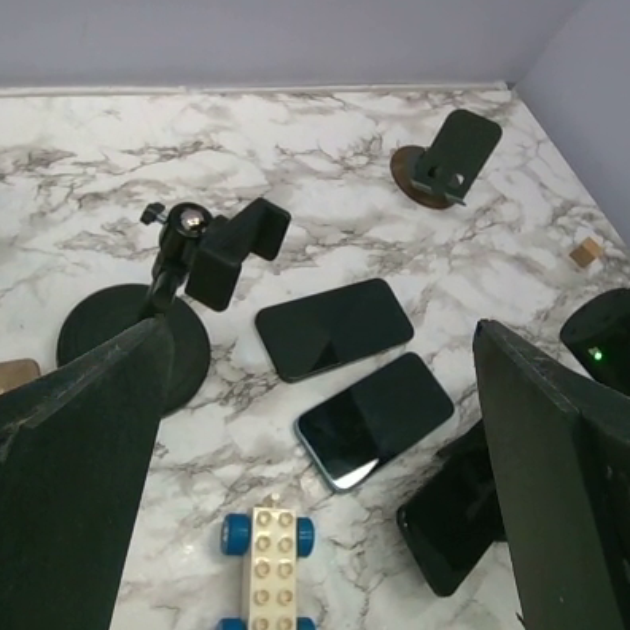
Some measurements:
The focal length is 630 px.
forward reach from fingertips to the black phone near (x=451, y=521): 7 centimeters
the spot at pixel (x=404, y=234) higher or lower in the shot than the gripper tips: higher
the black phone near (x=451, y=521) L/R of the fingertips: right
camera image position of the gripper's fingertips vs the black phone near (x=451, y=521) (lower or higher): higher
